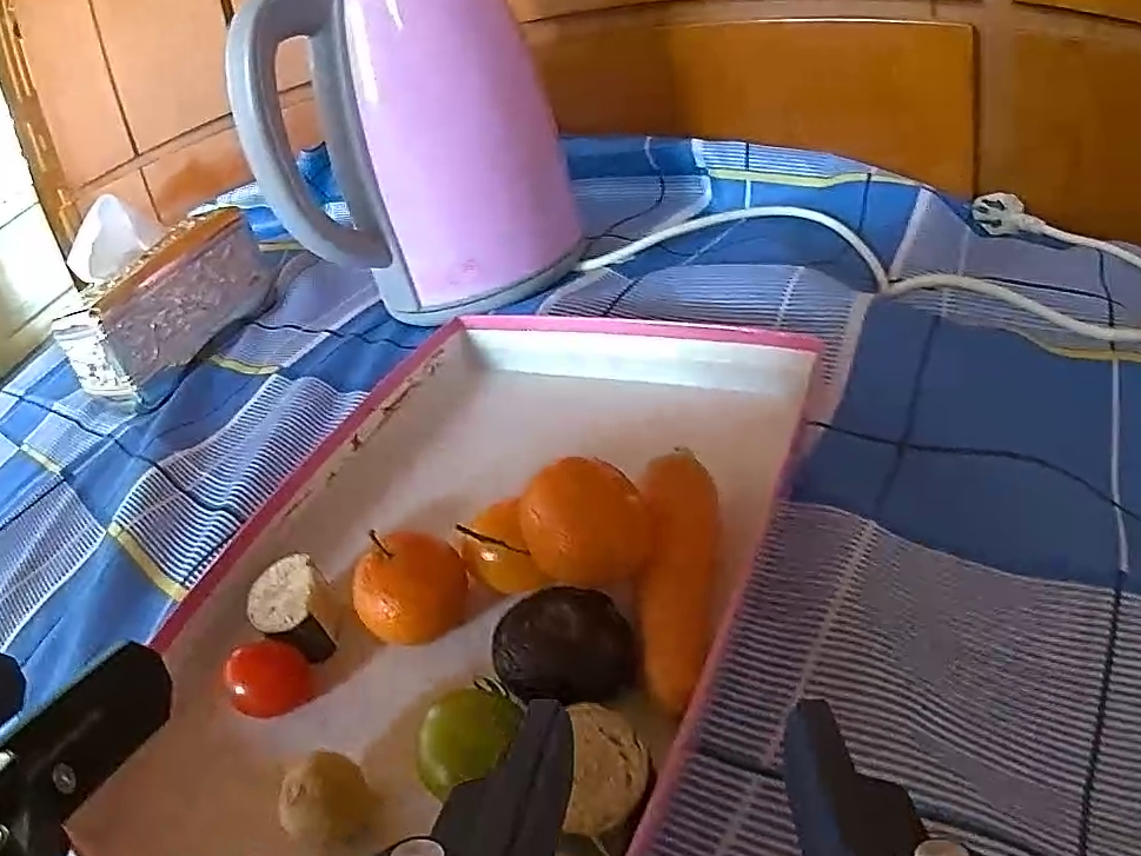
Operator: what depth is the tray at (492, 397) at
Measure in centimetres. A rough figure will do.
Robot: I'd estimate 34 cm.
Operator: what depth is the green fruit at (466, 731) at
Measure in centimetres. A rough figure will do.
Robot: I'd estimate 18 cm.
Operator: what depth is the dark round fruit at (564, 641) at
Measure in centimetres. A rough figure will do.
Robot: I'd estimate 20 cm.
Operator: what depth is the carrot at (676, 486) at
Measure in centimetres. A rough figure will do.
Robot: I'd estimate 23 cm.
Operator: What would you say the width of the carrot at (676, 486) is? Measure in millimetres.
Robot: My estimate is 22 mm.
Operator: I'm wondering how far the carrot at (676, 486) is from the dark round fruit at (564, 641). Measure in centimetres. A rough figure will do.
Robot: It comes to 6 cm.
